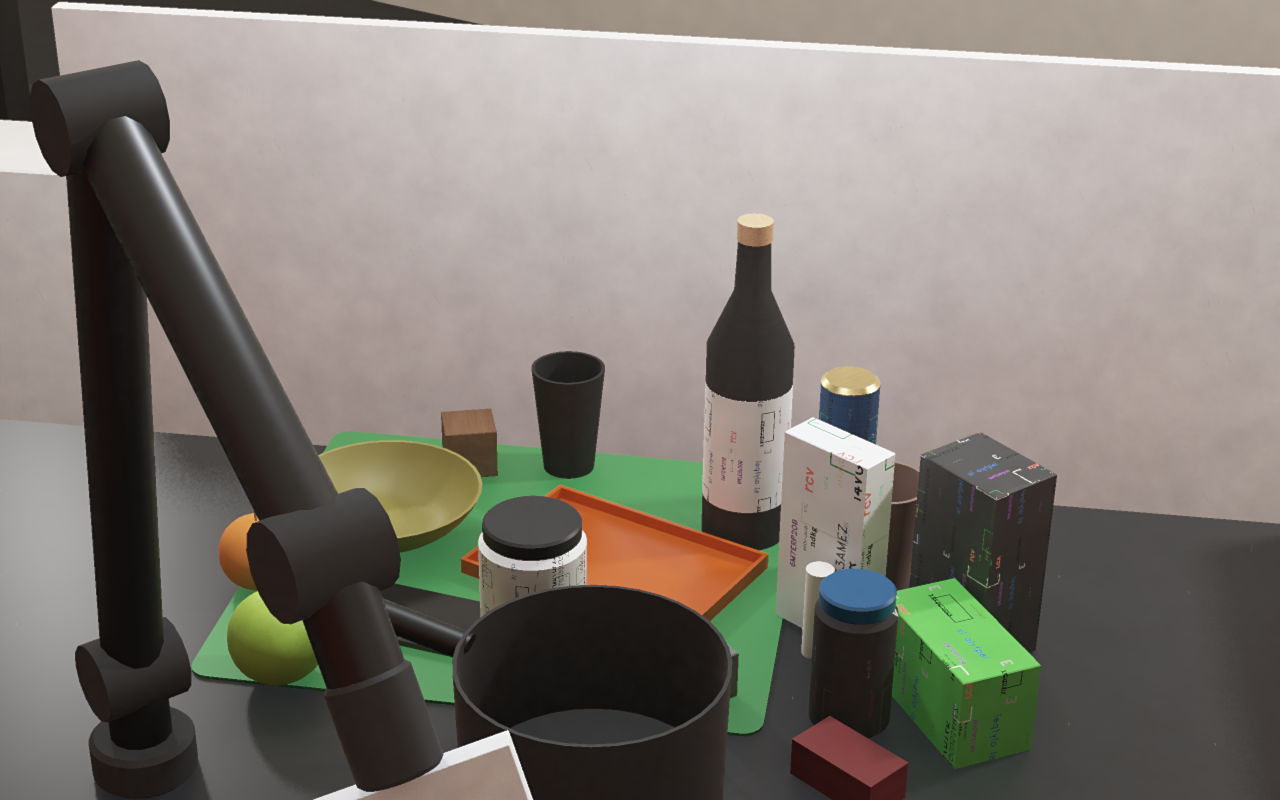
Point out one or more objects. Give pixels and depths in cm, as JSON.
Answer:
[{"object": "box", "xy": [962, 675], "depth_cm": 149.4}, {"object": "jar", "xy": [854, 650], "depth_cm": 150.6}]

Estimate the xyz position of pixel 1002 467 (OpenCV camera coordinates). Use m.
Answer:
(0.286, 0.053, 1.592)

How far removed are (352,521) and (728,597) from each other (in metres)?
0.663

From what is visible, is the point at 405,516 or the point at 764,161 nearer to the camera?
the point at 405,516

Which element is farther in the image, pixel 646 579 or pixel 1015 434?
pixel 1015 434

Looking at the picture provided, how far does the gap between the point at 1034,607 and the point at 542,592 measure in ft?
1.350

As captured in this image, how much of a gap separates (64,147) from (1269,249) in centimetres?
130.3

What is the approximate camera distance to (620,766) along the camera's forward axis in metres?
1.362

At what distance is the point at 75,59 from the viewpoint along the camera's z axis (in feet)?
7.048

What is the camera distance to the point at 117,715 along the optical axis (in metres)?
1.448

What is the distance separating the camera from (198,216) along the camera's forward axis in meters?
2.213

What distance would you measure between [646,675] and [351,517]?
0.501 m

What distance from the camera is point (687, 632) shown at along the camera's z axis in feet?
4.947

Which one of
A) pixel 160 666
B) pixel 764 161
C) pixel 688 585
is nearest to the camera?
pixel 160 666

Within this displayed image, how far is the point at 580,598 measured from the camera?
1.529 m

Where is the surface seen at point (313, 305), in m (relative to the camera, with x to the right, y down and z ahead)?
(-0.363, -0.105, 2.243)

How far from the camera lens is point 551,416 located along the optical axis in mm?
1867

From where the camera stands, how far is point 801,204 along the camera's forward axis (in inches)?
82.83
